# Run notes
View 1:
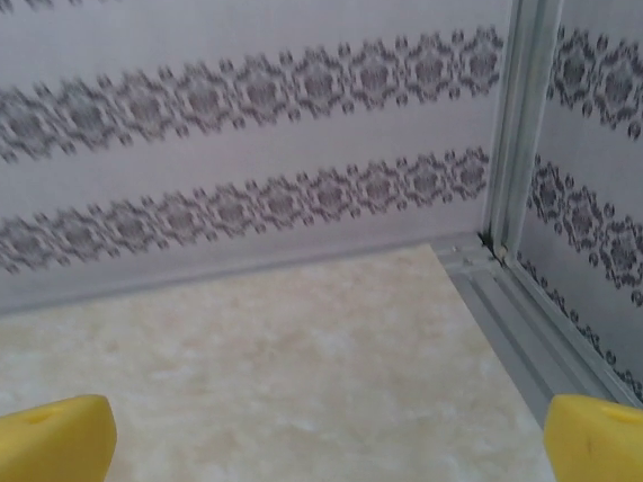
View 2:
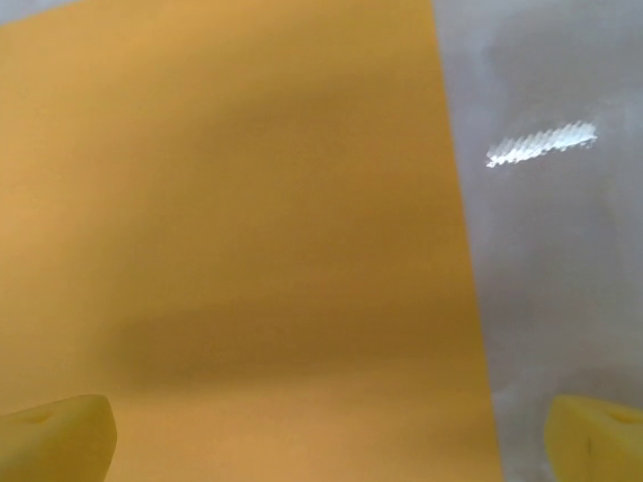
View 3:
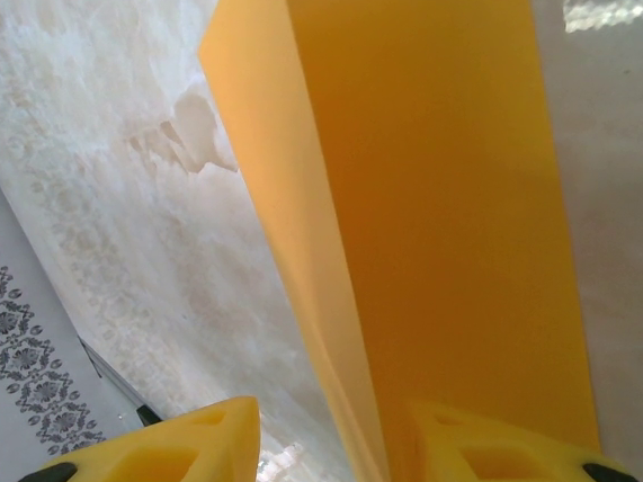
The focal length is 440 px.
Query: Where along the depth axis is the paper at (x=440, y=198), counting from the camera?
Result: 89 mm
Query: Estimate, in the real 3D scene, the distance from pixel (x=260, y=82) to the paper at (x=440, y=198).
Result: 57 mm
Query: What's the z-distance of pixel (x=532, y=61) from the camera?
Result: 69 mm
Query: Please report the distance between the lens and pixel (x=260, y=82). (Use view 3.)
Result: 114 mm
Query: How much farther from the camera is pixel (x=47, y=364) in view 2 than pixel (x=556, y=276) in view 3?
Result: 36 mm
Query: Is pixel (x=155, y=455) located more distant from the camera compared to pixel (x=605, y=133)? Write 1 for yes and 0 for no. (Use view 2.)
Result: 1
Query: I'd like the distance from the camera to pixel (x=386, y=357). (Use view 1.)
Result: 414 mm
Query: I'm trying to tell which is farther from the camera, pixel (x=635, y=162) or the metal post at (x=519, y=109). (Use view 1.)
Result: The metal post at (x=519, y=109)
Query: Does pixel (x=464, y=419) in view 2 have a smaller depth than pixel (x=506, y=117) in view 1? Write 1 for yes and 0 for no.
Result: 1
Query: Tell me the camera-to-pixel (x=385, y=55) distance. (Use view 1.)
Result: 445 mm
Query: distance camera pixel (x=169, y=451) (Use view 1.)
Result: 352 mm
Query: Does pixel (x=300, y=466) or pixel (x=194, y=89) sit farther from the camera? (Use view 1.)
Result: Pixel (x=194, y=89)
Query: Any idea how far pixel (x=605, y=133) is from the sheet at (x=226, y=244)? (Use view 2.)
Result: 80 mm
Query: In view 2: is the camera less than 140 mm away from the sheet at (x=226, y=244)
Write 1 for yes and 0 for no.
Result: 1
